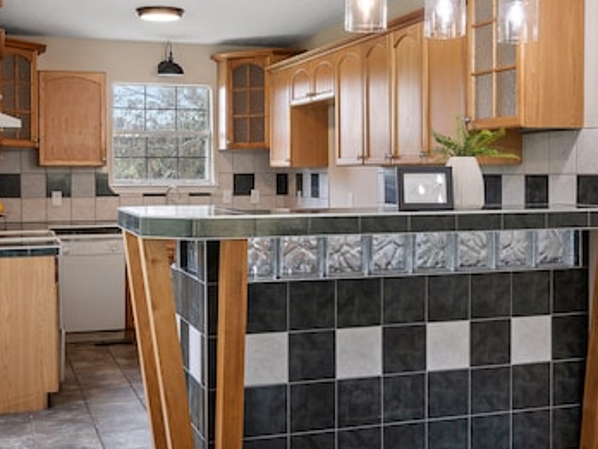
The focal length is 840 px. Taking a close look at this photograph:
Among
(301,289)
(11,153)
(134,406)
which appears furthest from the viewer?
(11,153)

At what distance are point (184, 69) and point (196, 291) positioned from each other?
431 cm

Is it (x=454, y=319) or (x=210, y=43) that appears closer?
(x=454, y=319)

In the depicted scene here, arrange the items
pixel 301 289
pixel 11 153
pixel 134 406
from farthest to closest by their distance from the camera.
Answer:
pixel 11 153 → pixel 134 406 → pixel 301 289

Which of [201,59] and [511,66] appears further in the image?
[201,59]

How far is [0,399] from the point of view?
453cm

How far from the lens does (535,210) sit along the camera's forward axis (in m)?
3.36

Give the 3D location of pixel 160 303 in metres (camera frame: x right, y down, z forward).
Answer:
(-0.50, 0.29, 3.04)

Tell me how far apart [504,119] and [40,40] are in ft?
14.2

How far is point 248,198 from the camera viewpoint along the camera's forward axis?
7.43 m

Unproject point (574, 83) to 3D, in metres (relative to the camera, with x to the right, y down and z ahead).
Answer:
(1.20, -0.62, 3.66)

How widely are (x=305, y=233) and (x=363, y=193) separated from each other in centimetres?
312

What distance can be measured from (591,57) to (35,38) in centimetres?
464

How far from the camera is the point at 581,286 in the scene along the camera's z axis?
3607mm

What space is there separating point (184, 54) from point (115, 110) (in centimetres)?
76

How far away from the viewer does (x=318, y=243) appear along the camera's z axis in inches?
126

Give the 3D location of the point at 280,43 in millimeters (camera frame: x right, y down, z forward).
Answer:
(-156, -1552, 7147)

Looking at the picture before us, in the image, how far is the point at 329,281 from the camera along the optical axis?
322 centimetres

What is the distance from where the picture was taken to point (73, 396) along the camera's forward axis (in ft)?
16.1

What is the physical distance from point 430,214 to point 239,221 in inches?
29.8

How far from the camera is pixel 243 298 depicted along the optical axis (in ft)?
9.70

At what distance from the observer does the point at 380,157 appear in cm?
516

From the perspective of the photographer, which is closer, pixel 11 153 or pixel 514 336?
pixel 514 336
